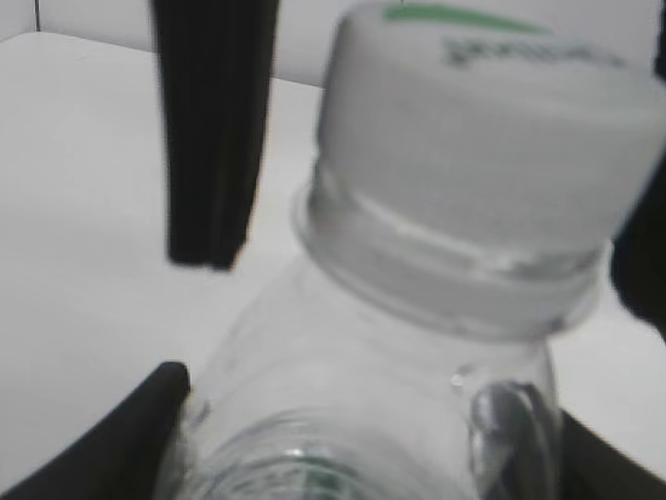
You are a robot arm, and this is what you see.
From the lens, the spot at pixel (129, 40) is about 69 cm away.
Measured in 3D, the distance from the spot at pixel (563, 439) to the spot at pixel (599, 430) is 25 cm.
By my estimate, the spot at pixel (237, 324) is 33 cm from the camera.
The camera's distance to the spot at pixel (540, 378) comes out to 33 cm.
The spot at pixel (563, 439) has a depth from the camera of 9 cm.
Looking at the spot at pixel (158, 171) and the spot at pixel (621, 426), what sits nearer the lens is the spot at pixel (621, 426).
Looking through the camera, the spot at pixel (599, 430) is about 31 cm away.
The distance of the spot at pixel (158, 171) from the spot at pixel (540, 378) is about 31 cm.
